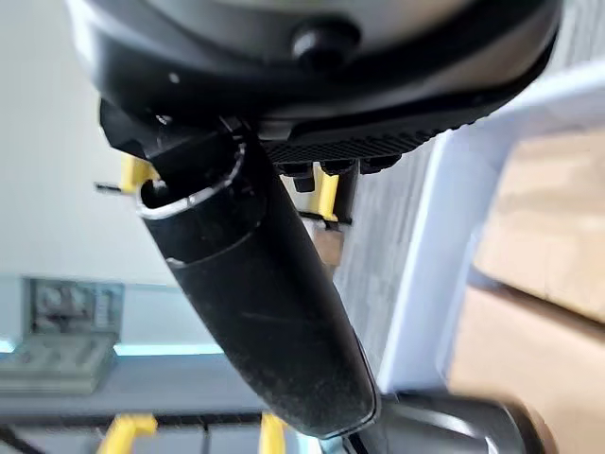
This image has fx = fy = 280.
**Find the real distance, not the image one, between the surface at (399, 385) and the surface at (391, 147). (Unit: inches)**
19.1 in

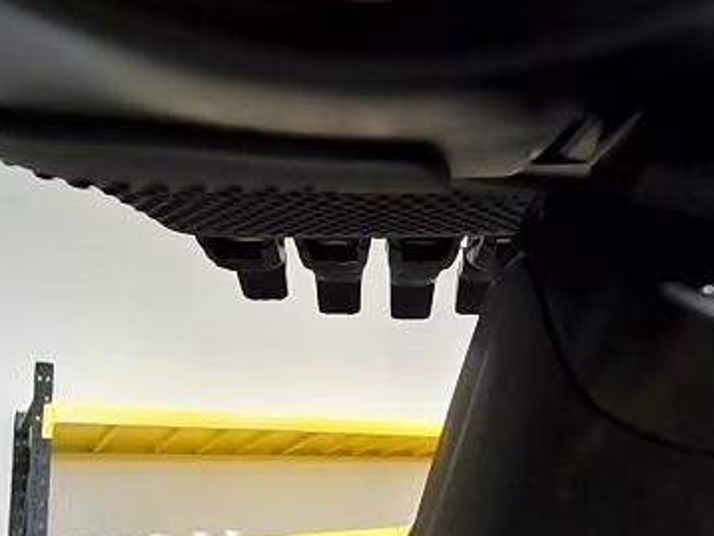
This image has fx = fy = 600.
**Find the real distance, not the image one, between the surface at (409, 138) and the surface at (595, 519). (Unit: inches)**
1.7 in

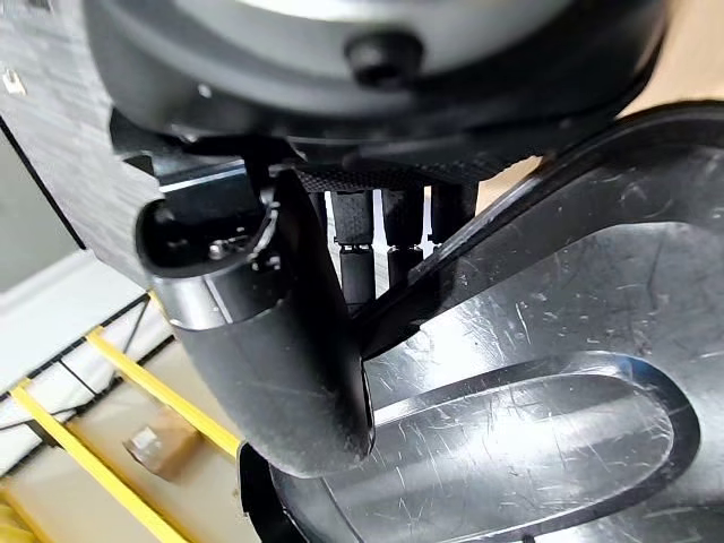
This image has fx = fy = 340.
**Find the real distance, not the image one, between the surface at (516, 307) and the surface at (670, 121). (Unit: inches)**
1.9 in

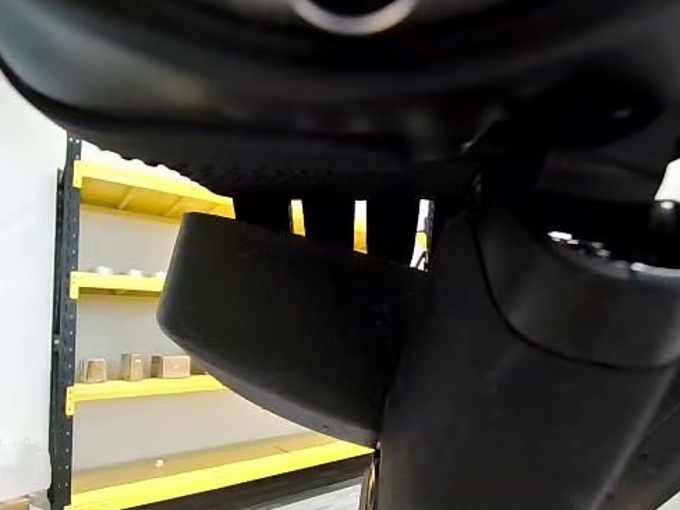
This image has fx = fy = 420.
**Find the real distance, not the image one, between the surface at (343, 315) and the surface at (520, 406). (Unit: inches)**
1.7 in

